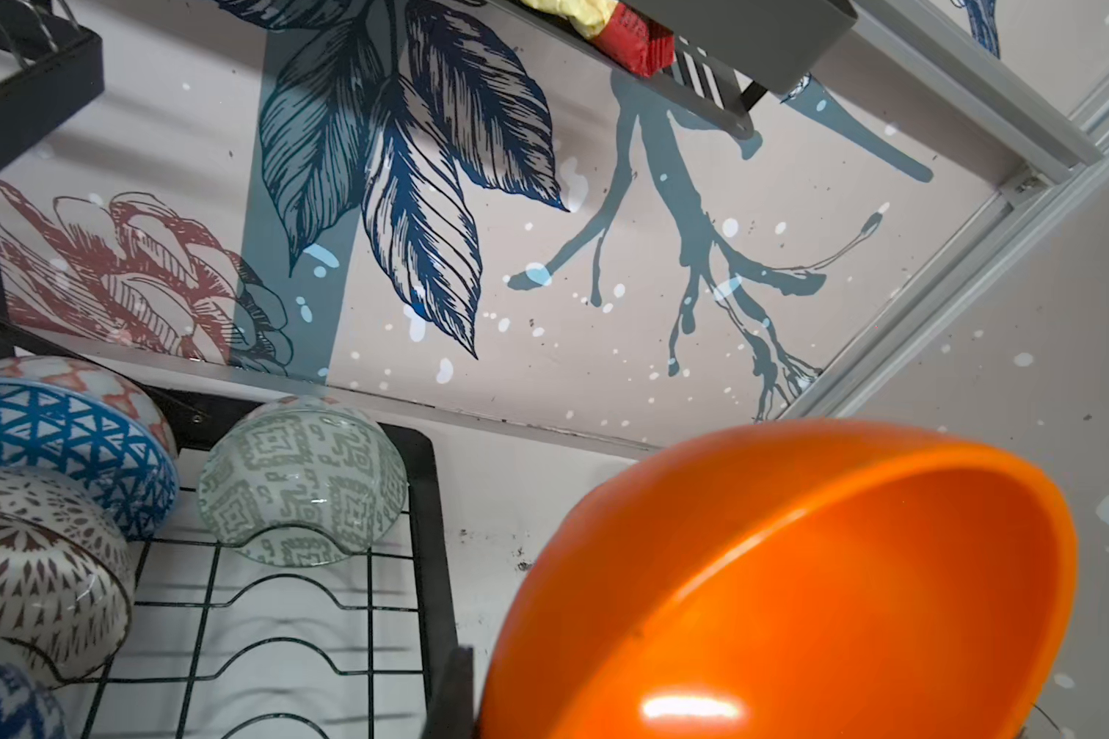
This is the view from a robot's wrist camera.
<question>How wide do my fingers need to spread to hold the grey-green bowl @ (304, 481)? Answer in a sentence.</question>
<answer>I'd say 11.9 cm.</answer>
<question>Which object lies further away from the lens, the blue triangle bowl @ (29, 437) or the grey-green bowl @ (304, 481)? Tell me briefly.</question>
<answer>The grey-green bowl.</answer>
